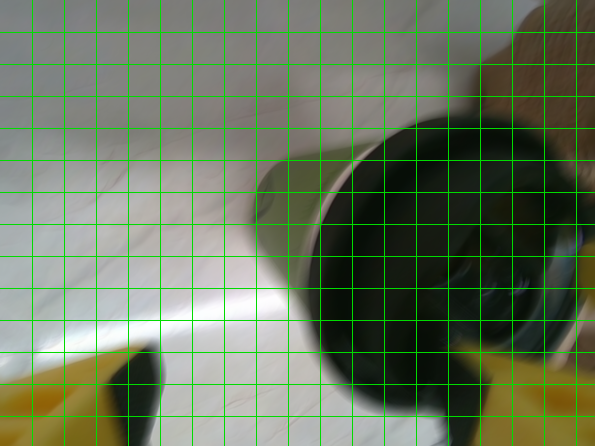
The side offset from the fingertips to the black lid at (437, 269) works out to 3 cm to the right.
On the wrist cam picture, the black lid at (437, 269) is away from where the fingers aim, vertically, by 3 cm up.
